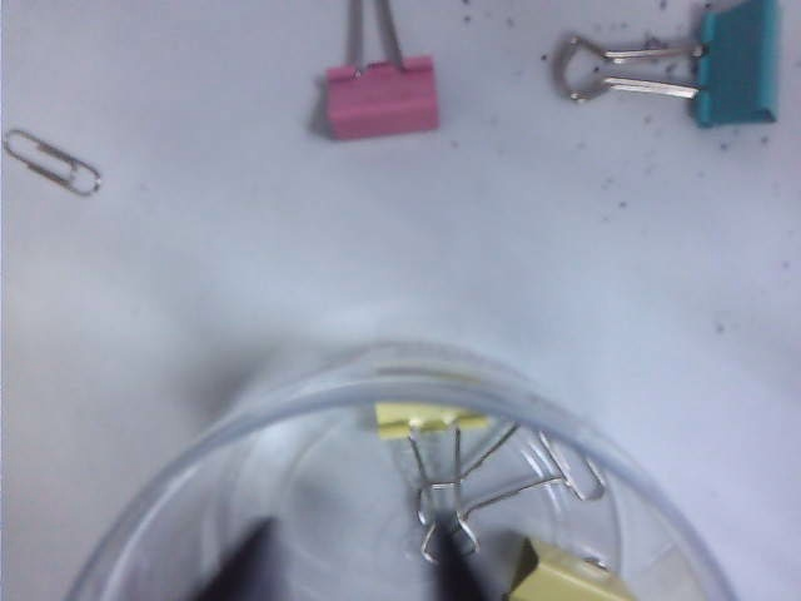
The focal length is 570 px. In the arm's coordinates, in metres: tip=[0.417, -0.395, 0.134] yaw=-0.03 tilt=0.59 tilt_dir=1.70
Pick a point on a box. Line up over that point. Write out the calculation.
Box: at (314, 415)
Spot straight below the gripper: (390, 473)
Offset right in the picture ~ -0.019 m
Offset up in the picture ~ 0.013 m
Picture right, in the arm's axes = (cos(yaw), sin(yaw)) = (cos(-0.03), sin(-0.03)) = (1.000, -0.030)
Picture up, in the arm's axes = (-sin(yaw), cos(yaw)) = (0.030, 1.000)
Move = offset right * picture right + offset up * picture up = -0.019 * (1.000, -0.030) + 0.013 * (0.030, 1.000) = (-0.019, 0.014) m
Target = tip + move = (0.417, -0.395) + (-0.019, 0.014) = (0.398, -0.381) m
Length of the move = sqrt((-0.019)**2 + 0.014**2) = 0.024 m
Lined up to begin with (within 0.02 m)? 0.024 >= 0.02, so no
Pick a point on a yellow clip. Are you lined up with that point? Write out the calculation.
Yellow clip: at (429, 422)
Spot straight below the gripper: (390, 473)
Offset right in the picture ~ 0.009 m
Offset up in the picture ~ 0.013 m
Picture right, in the arm's axes = (cos(yaw), sin(yaw)) = (cos(-0.03), sin(-0.03)) = (1.000, -0.030)
Picture up, in the arm's axes = (-sin(yaw), cos(yaw)) = (0.030, 1.000)
Move = offset right * picture right + offset up * picture up = 0.009 * (1.000, -0.030) + 0.013 * (0.030, 1.000) = (0.009, 0.013) m
Target = tip + move = (0.417, -0.395) + (0.009, 0.013) = (0.426, -0.382) m
Length of the move = sqrt(0.009**2 + 0.013**2) = 0.016 m
Lined up (within 0.02 m)? 0.016 < 0.02, so yes
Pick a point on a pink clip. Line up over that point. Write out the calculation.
Pink clip: at (381, 102)
Spot straight below the gripper: (390, 473)
Offset right in the picture ~ -0.004 m
Offset up in the picture ~ 0.086 m
Picture right, in the arm's axes = (cos(yaw), sin(yaw)) = (cos(-0.03), sin(-0.03)) = (1.000, -0.030)
Picture up, in the arm's axes = (-sin(yaw), cos(yaw)) = (0.030, 1.000)
Move = offset right * picture right + offset up * picture up = -0.004 * (1.000, -0.030) + 0.086 * (0.030, 1.000) = (-0.001, 0.086) m
Target = tip + move = (0.417, -0.395) + (-0.001, 0.086) = (0.416, -0.309) m
Length of the move = sqrt((-0.001)**2 + 0.086**2) = 0.086 m
Lined up to begin with (within 0.02 m)? 0.086 >= 0.02, so no
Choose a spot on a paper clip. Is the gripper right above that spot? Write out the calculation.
Paper clip: at (53, 163)
Spot straight below the gripper: (390, 473)
Offset right in the picture ~ -0.087 m
Offset up in the picture ~ 0.074 m
Picture right, in the arm's axes = (cos(yaw), sin(yaw)) = (cos(-0.03), sin(-0.03)) = (1.000, -0.030)
Picture up, in the arm's axes = (-sin(yaw), cos(yaw)) = (0.030, 1.000)
Move = offset right * picture right + offset up * picture up = -0.087 * (1.000, -0.030) + 0.074 * (0.030, 1.000) = (-0.085, 0.077) m
Target = tip + move = (0.417, -0.395) + (-0.085, 0.077) = (0.332, -0.318) m
Length of the move = sqrt((-0.085)**2 + 0.077**2) = 0.115 m
Lined up (within 0.02 m)? 0.115 >= 0.02, so no
